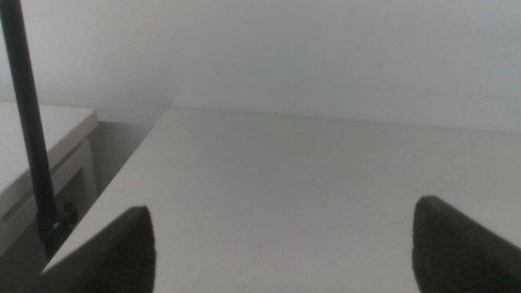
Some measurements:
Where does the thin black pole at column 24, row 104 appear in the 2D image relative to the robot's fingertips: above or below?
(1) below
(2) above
(2) above
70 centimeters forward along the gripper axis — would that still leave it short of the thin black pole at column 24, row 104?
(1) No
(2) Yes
(1) No
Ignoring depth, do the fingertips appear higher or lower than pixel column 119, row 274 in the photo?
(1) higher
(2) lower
(1) higher
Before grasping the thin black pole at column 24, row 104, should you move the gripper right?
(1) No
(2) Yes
(1) No
